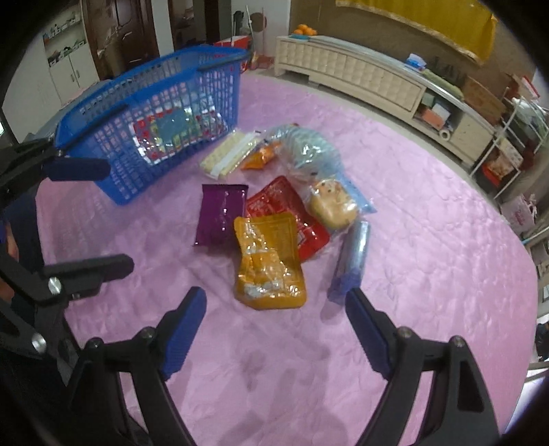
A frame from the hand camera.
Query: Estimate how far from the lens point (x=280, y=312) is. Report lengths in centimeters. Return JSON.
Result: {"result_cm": 16.9}
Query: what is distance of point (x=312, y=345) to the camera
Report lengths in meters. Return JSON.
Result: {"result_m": 0.156}
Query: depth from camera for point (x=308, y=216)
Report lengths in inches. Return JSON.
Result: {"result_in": 8.2}
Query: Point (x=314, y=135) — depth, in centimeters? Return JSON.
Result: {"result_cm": 22.5}
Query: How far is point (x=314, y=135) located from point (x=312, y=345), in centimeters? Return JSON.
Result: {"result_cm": 22.0}
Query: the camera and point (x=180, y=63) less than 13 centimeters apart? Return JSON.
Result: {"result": false}
